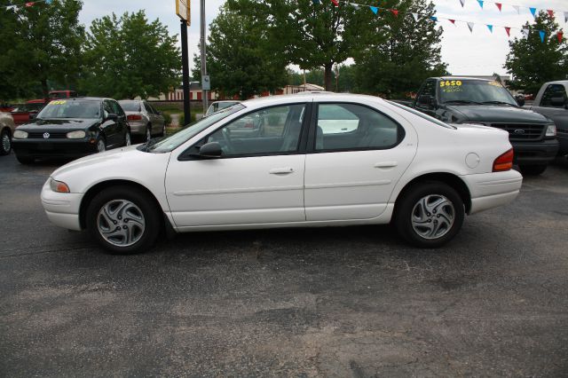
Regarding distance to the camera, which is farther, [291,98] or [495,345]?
[291,98]

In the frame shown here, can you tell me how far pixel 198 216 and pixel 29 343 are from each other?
1.85 meters

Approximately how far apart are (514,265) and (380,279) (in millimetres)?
1322

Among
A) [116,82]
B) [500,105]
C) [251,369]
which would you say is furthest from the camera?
[116,82]

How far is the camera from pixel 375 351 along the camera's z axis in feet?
9.77

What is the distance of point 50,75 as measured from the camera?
76.2ft

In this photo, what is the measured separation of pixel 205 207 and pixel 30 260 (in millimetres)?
1750

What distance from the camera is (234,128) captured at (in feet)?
15.5

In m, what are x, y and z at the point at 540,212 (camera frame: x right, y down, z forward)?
(3.38, 0.31, 6.48)

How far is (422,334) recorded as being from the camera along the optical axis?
10.4ft

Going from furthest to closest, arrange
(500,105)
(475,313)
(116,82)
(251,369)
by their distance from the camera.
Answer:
(116,82) > (500,105) > (475,313) > (251,369)

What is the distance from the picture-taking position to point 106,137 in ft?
37.9

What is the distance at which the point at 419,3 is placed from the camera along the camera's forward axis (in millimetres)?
39219

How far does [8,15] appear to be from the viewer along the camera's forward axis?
2194 centimetres

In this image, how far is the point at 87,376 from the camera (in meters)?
2.74

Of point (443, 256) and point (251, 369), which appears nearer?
point (251, 369)

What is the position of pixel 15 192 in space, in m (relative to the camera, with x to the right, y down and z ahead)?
(-4.39, 0.07, 8.04)

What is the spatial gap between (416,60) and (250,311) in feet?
114

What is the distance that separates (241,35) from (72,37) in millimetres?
19373

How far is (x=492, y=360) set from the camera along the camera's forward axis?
2863 mm

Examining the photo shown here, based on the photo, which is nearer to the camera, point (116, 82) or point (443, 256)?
point (443, 256)

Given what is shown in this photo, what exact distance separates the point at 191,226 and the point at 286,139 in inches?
48.3

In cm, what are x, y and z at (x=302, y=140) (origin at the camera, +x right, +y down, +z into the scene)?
(17, -46, 468)
